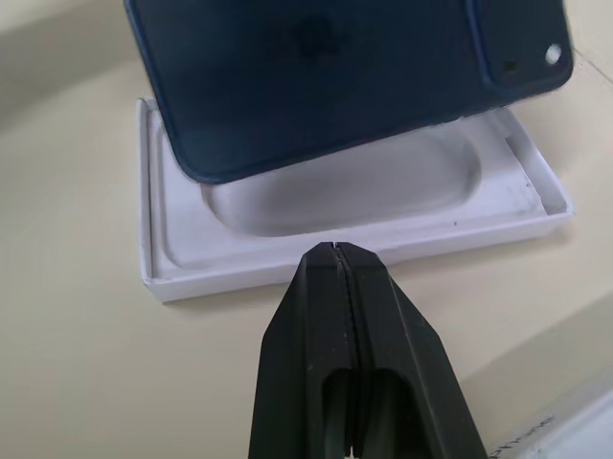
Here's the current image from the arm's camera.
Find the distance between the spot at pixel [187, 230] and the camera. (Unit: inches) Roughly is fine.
The camera is 6 in from the spot at pixel [187, 230].
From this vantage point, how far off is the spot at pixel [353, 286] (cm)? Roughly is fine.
About 7 cm.
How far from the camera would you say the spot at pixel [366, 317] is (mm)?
It's about 65 mm away.
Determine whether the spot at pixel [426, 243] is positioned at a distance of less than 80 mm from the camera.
No.
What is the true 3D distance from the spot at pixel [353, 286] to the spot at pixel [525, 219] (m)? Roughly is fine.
Estimated: 0.12 m.
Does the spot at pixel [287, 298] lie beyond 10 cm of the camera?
No.
